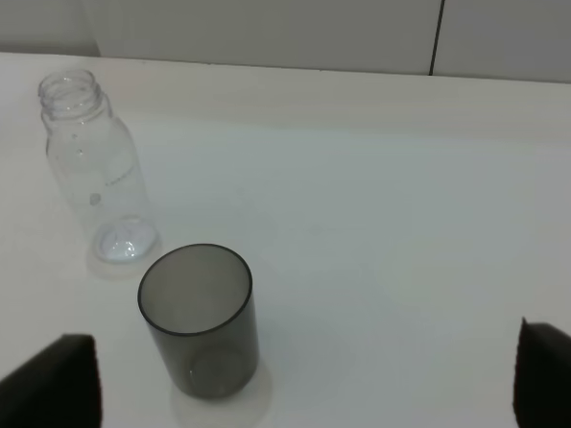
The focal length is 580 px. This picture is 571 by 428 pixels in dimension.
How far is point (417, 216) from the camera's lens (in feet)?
1.70

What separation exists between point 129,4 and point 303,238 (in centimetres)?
38.6

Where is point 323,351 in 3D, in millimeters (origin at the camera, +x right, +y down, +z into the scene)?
(28, 101, 426)

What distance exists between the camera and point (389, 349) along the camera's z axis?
42.4 centimetres

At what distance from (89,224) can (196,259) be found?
136mm

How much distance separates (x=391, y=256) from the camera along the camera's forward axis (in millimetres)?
487

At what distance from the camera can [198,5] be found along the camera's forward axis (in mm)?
677

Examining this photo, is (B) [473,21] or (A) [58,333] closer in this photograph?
(A) [58,333]

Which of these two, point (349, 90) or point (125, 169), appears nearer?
point (125, 169)

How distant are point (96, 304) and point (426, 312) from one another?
10.27 inches

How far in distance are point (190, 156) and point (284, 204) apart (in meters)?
0.12

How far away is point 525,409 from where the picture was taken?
113 millimetres

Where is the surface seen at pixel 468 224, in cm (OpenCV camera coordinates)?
(16.1, 0.9, 50.9)

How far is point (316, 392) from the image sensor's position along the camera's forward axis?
1.324 feet

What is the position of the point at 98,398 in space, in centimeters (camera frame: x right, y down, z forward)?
(-3.9, 3.8, 12.1)

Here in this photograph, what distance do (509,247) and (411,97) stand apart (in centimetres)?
23.3

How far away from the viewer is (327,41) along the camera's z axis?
68.3cm

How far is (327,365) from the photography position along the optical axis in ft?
1.37

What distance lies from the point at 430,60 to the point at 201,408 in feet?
1.55

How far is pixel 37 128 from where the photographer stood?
0.64m

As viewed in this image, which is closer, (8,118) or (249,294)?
(249,294)
